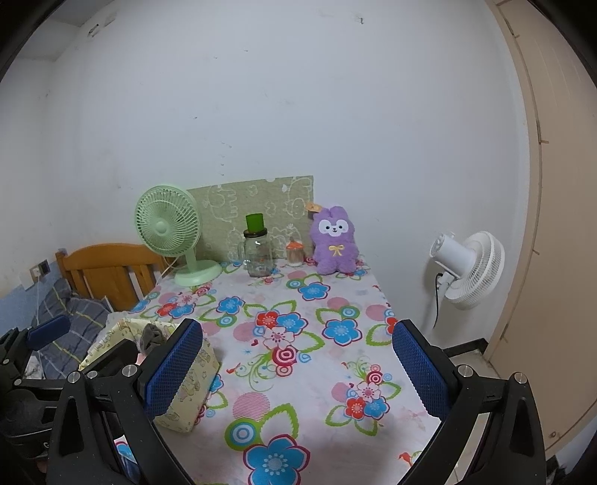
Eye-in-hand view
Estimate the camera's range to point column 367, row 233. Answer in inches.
Around 31.2in.
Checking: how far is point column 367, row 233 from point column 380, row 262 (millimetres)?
Around 130mm.
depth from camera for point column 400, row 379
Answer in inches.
Around 12.2in.
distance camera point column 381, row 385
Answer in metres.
Around 0.308m.
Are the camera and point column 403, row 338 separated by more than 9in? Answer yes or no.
No.
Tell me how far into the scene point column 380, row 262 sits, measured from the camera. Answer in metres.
Around 0.832m.
